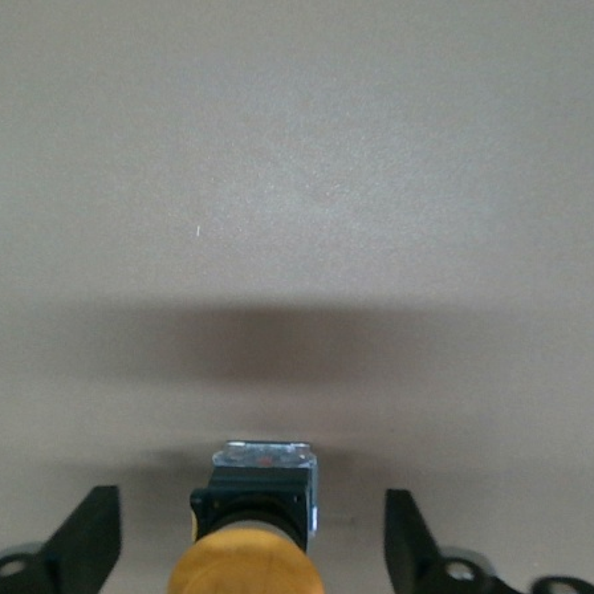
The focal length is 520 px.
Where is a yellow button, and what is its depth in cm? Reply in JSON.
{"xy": [244, 582], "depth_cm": 12.1}
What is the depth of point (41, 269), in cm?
19.2
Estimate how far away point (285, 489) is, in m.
0.161
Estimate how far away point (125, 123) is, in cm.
18.6
